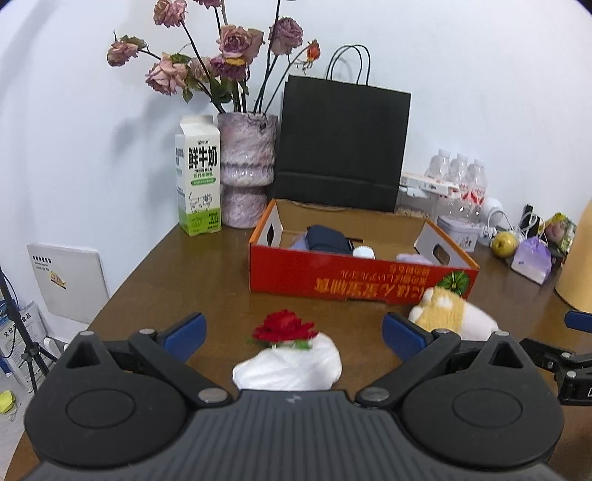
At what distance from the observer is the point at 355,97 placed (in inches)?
18.69

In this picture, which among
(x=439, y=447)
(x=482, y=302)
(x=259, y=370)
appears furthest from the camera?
(x=482, y=302)

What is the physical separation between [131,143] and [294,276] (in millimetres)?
580

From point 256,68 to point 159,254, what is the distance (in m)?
0.46

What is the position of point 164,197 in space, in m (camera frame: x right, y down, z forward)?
(-0.339, -0.128, 0.659)

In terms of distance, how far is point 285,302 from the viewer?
356mm

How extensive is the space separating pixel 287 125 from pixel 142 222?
18.91 inches

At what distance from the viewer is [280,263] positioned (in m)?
0.34

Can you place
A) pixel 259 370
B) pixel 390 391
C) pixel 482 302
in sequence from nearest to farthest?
pixel 390 391
pixel 259 370
pixel 482 302

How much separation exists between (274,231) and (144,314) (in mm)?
269

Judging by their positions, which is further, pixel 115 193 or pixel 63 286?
pixel 63 286

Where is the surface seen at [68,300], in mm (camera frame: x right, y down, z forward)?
(-876, 210, 787)

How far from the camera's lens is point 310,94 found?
18.82 inches

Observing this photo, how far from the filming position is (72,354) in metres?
0.07

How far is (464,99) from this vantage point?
550 millimetres

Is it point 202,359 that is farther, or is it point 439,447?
point 202,359

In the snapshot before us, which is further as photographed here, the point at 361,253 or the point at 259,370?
the point at 361,253

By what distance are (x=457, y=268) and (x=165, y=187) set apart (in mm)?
668

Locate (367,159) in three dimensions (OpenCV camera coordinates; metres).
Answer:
(0.146, -0.174, 0.520)

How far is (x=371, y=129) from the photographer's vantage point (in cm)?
49.5

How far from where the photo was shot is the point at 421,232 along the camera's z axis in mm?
542

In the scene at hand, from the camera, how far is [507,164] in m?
0.62

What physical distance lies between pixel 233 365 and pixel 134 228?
615mm
